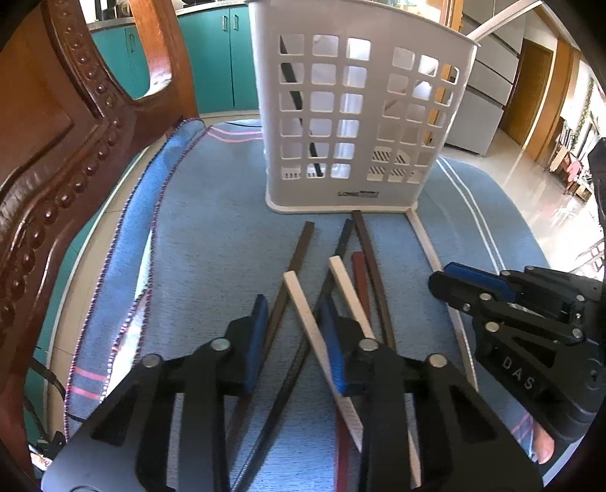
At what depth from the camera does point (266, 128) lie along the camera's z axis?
12.8cm

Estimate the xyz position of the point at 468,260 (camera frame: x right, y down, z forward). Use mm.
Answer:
(143, 12, 151)

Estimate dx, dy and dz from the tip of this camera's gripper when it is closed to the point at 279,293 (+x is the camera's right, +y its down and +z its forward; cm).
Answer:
(-0.8, -0.6, 0.4)

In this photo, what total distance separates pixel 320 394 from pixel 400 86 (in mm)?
176

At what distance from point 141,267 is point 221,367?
102 millimetres

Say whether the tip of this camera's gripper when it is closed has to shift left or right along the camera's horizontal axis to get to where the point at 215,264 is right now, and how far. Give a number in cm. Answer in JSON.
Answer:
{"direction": "left", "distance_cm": 5.0}

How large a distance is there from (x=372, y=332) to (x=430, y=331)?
40mm

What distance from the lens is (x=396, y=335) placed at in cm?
12.0

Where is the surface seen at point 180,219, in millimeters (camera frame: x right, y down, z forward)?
(-83, -19, 155)

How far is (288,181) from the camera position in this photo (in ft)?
0.526

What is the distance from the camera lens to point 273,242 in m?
0.160

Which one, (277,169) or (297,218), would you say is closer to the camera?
(277,169)

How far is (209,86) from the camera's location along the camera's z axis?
3.596 feet

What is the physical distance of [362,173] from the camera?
6.10 inches

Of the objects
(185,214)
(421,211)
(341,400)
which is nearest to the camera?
(341,400)

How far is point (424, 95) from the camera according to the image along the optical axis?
0.103 m

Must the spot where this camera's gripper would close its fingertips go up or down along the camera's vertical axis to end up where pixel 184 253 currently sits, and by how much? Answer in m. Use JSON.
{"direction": "up", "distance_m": 0.030}

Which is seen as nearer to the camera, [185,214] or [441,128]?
[441,128]

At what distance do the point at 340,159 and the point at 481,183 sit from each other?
20.9cm

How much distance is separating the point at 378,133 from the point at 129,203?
18.3cm

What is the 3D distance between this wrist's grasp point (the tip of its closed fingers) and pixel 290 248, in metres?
0.042

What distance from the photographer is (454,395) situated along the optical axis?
2.00 inches

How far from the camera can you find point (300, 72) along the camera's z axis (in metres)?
0.100

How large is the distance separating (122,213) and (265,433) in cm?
17.0

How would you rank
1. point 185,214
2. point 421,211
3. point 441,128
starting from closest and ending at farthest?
point 441,128
point 185,214
point 421,211

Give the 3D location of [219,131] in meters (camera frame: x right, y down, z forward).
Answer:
(-0.084, -0.129, 0.230)

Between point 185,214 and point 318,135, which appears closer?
point 318,135
